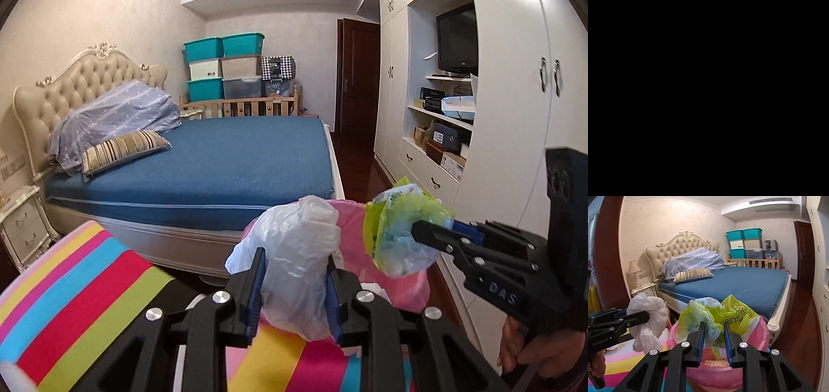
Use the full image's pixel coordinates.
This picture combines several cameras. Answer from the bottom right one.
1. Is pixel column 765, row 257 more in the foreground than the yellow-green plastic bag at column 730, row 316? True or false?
False.
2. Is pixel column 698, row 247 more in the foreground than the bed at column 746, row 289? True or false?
False.
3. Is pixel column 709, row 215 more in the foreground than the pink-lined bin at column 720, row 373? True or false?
False.
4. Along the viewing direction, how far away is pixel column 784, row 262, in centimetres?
Its depth is about 273.8 cm.
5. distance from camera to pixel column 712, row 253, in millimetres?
Its depth is about 2079 mm.
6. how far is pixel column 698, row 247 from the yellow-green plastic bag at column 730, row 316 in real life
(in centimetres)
About 258.4 cm.
